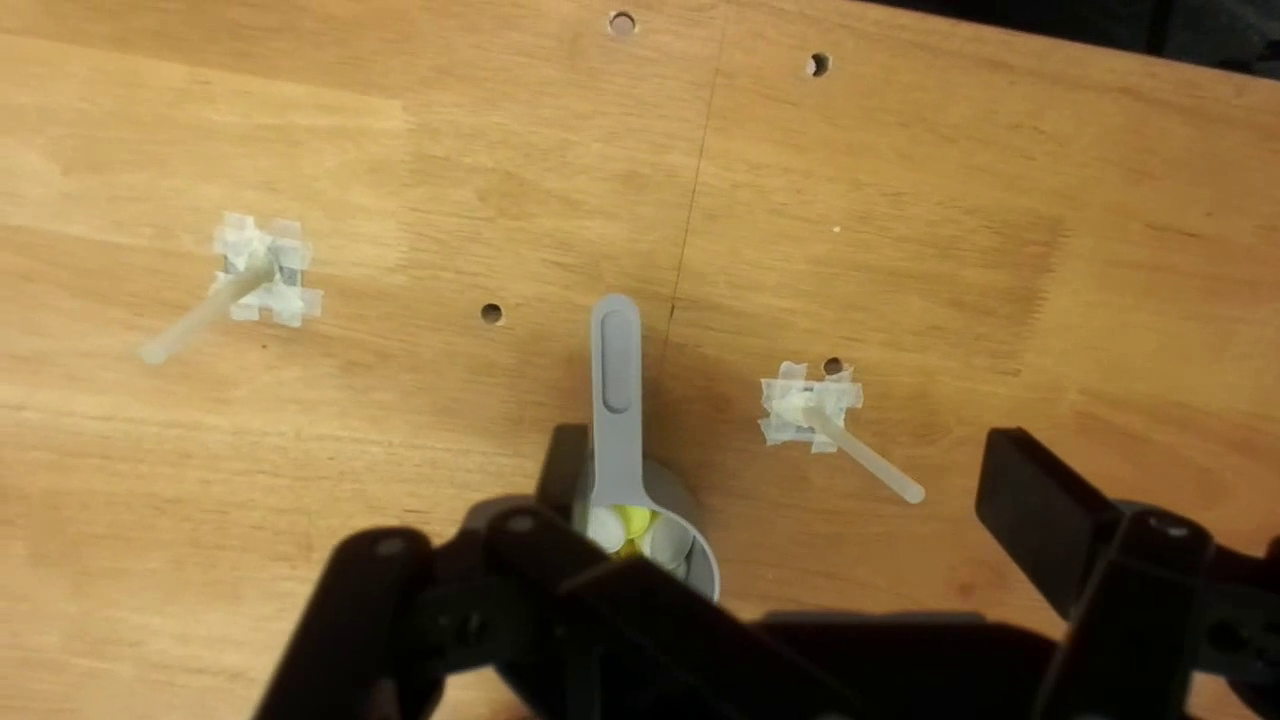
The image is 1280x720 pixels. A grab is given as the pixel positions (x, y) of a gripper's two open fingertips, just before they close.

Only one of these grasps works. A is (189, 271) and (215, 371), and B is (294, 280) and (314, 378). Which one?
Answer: A

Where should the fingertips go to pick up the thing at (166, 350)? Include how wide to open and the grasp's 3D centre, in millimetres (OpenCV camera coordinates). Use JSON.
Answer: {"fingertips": [[128, 307], [270, 327]], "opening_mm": 48, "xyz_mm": [-156, -16, 258]}

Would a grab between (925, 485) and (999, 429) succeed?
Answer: No

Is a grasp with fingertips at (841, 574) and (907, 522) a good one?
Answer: No

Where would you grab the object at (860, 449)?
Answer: [[835, 469], [923, 470]]

